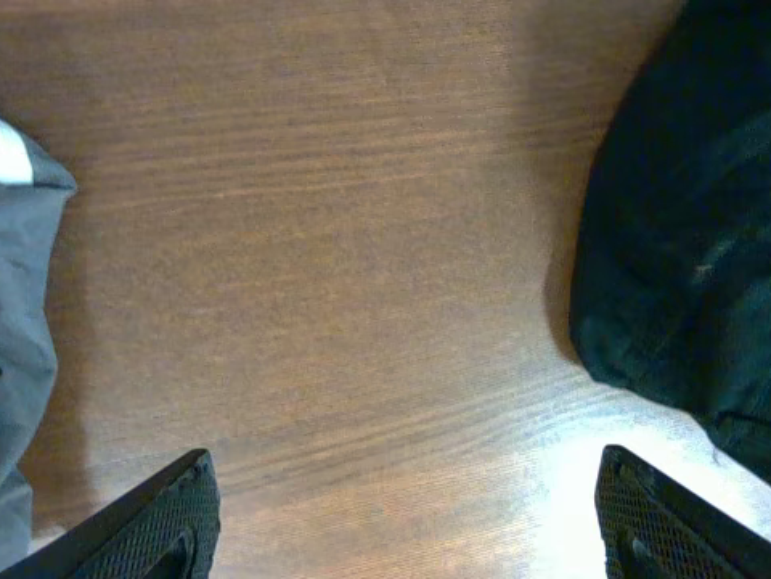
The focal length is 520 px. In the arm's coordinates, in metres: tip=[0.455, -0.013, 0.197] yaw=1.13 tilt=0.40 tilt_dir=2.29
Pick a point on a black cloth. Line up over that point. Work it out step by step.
Black cloth: at (750, 266)
Spot straight below the gripper: (348, 316)
Error right in the picture ≈ 0.222 m
Error up in the picture ≈ 0.032 m
Picture right, in the arm's axes = (cos(yaw), sin(yaw)) = (cos(1.13), sin(1.13)) = (0.427, 0.904)
Picture up, in the arm's axes = (-sin(yaw), cos(yaw)) = (-0.904, 0.427)
Move = error right × picture right + error up × picture up = 0.222 × (0.427, 0.904) + 0.032 × (-0.904, 0.427) = (0.066, 0.214) m
Goal = tip + move = (0.455, -0.013) + (0.066, 0.214) = (0.521, 0.201) m
Length of the move = √(0.066² + 0.214²) = 0.224 m
Lined up to begin with (within 0.02 m)? 0.224 ≥ 0.02, so no
